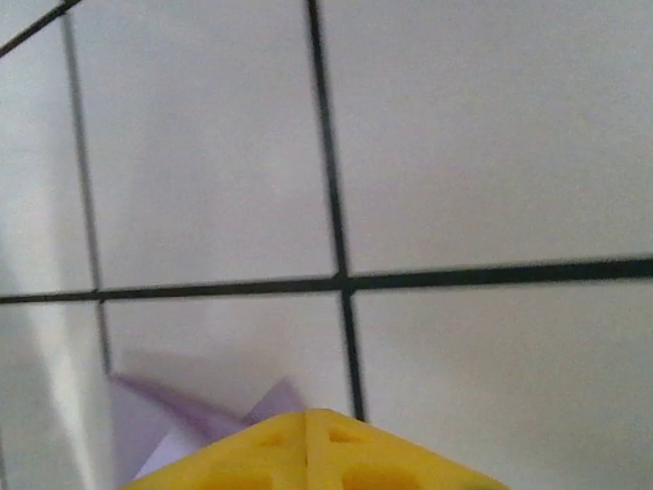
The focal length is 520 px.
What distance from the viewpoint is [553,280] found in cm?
9.4

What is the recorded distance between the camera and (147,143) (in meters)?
0.15

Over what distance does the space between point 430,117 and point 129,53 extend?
100 mm

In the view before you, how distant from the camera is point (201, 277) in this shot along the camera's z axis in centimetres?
14.4

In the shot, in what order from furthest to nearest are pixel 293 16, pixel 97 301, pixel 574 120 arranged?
pixel 97 301 → pixel 293 16 → pixel 574 120

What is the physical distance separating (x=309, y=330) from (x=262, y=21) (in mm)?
75

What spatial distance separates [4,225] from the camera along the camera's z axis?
209 mm

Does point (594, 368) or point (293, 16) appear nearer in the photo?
point (594, 368)

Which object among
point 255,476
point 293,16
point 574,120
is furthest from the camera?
point 293,16

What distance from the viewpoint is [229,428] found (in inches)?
5.54

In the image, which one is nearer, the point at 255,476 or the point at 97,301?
the point at 255,476

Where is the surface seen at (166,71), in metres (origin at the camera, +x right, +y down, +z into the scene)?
(-0.046, -0.049, 0.145)

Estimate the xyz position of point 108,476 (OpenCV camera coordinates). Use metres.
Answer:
(-0.078, 0.083, 0.179)

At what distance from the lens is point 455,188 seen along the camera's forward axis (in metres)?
0.10

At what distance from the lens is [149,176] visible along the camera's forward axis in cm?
15.3

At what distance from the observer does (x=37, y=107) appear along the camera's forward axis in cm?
18.7

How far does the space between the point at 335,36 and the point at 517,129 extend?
0.04 meters

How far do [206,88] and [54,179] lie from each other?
0.08m

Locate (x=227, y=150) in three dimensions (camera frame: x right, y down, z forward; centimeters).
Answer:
(-2.6, -2.5, 13.4)

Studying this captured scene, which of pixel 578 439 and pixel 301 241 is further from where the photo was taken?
pixel 301 241

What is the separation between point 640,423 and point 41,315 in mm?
197

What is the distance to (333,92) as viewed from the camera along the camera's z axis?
0.12 m

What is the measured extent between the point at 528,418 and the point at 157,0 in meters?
0.14
